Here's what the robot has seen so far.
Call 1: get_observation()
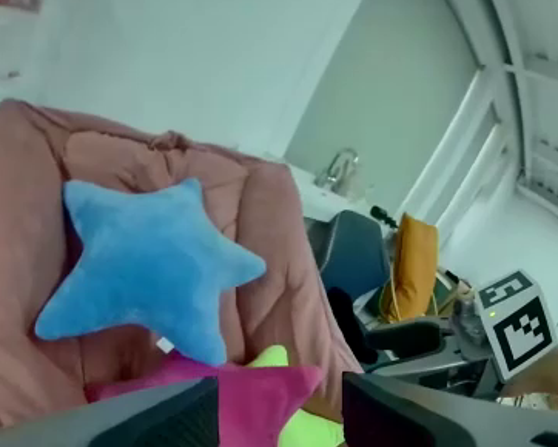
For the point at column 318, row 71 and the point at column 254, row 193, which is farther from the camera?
the point at column 318, row 71
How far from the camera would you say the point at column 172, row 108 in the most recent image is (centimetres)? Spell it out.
eighty-two centimetres
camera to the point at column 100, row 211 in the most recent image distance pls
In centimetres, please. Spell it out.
twenty-seven centimetres
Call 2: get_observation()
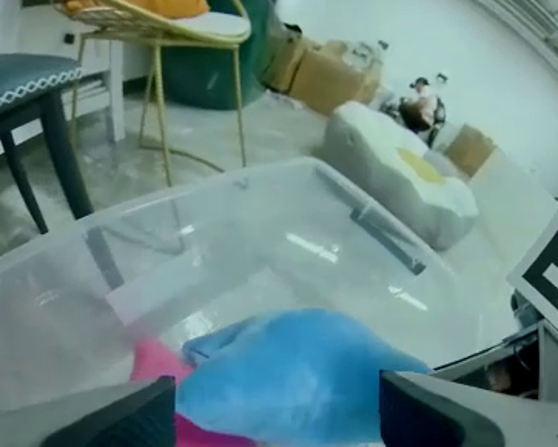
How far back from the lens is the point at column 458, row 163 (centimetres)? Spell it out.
three hundred thirty-seven centimetres
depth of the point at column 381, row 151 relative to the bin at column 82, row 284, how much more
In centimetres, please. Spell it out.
sixty-four centimetres
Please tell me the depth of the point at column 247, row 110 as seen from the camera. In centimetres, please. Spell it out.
one hundred forty-four centimetres
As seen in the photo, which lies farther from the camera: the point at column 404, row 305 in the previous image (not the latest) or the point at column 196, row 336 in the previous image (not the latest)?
the point at column 404, row 305 in the previous image (not the latest)
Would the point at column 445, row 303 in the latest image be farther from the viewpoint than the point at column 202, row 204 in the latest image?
yes
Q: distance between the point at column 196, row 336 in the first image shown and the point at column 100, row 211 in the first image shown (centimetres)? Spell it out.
twenty-two centimetres
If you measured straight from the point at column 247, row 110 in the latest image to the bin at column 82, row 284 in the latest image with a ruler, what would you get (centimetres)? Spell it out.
one hundred forty-seven centimetres
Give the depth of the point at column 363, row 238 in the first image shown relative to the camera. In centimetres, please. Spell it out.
eighty-four centimetres
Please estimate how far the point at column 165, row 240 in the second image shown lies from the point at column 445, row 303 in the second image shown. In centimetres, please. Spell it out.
forty-six centimetres
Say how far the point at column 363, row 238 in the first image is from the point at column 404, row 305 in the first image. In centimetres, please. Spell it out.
forty-two centimetres
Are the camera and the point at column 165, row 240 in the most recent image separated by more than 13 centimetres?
yes
